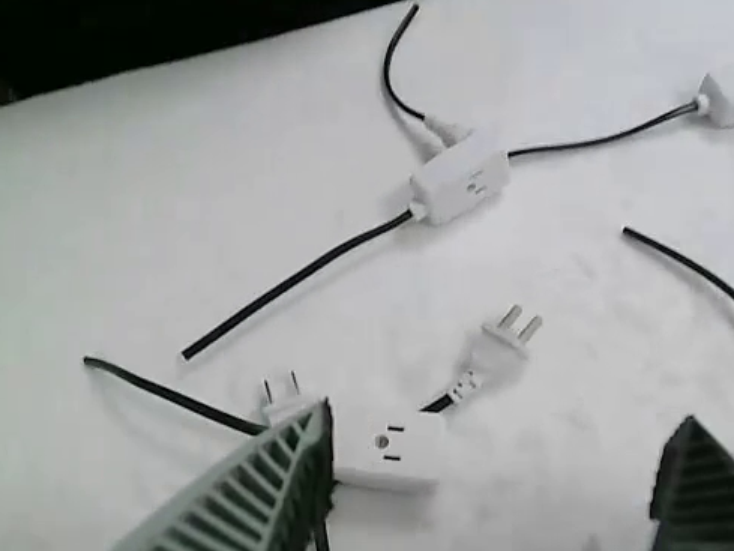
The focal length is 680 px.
Of the spot at pixel 521,509 and the spot at pixel 533,188, which lies nearer to the camera?
(A) the spot at pixel 533,188 (B) the spot at pixel 521,509
Answer: B
distance from camera to the spot at pixel 718,231?
(A) 302 millimeters (B) 73 millimeters (C) 149 millimeters (D) 36 millimeters
Answer: A
By how much does the camera's distance to the spot at pixel 243,218 exceed its distance to the spot at pixel 503,409?
(A) 136 millimeters (B) 215 millimeters (C) 54 millimeters (D) 85 millimeters
Answer: C
